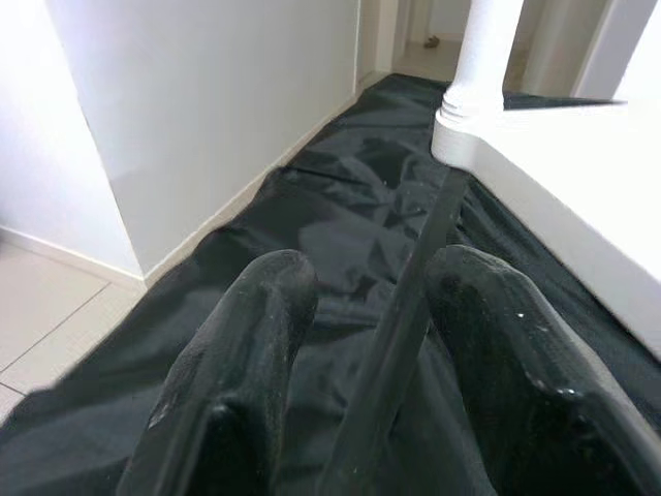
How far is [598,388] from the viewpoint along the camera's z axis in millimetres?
56

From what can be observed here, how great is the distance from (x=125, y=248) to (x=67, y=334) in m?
0.290

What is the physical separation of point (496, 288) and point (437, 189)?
1.022 feet

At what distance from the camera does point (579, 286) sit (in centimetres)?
28.1

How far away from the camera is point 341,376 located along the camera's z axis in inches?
8.38

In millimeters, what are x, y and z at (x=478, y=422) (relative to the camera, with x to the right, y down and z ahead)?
(26, 31, 74)

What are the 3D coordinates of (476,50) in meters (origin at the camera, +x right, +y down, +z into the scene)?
(0.106, -0.150, 0.311)

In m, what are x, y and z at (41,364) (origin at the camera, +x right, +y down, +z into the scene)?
(-0.643, 0.252, 0.905)

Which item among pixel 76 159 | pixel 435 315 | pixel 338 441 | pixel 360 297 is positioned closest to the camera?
pixel 435 315

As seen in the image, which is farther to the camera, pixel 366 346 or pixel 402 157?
pixel 402 157

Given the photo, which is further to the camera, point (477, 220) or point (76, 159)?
point (76, 159)

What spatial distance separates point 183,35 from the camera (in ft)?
2.593

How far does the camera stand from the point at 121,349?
8.40 inches

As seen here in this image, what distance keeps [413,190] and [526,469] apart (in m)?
0.322

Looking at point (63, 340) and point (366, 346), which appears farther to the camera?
point (63, 340)

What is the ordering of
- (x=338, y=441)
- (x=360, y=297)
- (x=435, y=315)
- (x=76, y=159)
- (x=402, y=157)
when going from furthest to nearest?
(x=76, y=159) → (x=402, y=157) → (x=360, y=297) → (x=338, y=441) → (x=435, y=315)

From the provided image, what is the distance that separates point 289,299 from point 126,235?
87.3 centimetres

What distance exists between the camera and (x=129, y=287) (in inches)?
37.65

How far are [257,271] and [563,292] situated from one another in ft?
0.840

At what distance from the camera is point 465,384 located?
0.263ft

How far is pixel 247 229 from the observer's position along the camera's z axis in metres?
0.306

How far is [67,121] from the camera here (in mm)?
735

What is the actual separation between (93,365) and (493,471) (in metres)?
0.203
